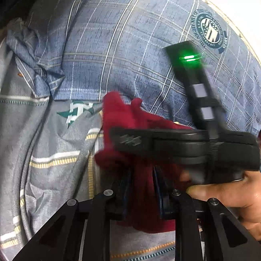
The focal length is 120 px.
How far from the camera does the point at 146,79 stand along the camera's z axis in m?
0.257

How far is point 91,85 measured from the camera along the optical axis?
259 millimetres

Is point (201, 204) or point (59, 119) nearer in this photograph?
point (201, 204)

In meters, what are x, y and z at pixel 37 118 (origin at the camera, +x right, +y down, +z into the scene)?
(-0.167, -0.024, 0.177)

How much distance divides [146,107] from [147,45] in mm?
153

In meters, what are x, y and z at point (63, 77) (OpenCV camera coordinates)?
(-0.151, -0.118, 0.227)

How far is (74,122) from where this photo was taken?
0.200 m

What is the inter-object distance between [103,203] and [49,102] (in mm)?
252

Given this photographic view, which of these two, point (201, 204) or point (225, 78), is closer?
point (201, 204)

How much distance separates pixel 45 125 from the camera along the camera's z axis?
19.0 centimetres

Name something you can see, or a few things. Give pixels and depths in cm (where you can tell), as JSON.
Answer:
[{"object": "blue plaid blanket", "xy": [132, 50], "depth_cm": 22.4}, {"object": "round crest", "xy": [211, 30]}, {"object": "grey striped sheet", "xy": [40, 145], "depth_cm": 15.9}, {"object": "small dark red garment", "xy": [140, 192]}]

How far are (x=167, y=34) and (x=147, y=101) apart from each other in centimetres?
17.5

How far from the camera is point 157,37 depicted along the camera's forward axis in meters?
0.214

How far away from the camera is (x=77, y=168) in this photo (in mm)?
151

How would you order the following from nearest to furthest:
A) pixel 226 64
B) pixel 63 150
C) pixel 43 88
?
pixel 63 150 → pixel 43 88 → pixel 226 64

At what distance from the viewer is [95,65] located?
0.230m

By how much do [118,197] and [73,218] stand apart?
0.035m

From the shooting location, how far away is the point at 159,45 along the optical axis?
22.4 centimetres
